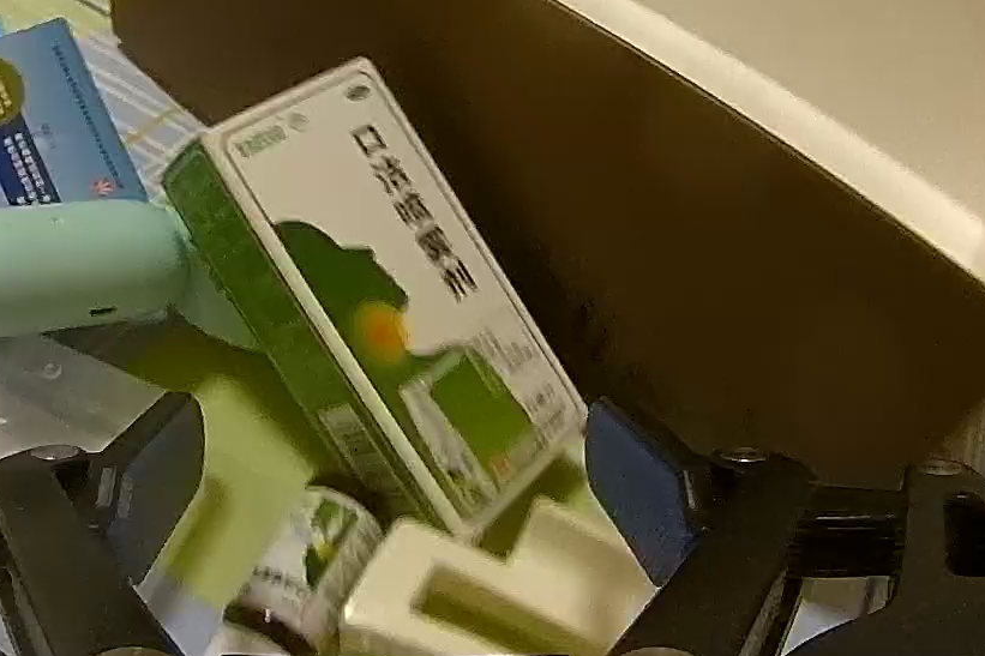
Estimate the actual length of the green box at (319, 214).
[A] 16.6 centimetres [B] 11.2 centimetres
[B] 11.2 centimetres
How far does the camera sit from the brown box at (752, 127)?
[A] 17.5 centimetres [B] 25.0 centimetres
[A] 17.5 centimetres
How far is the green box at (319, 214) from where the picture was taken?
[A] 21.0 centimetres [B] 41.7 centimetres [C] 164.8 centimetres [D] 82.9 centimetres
[A] 21.0 centimetres
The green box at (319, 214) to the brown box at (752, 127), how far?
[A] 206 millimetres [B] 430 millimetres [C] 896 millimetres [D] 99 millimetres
[D] 99 millimetres
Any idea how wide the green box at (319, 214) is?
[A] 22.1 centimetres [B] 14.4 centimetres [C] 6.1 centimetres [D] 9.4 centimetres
[C] 6.1 centimetres
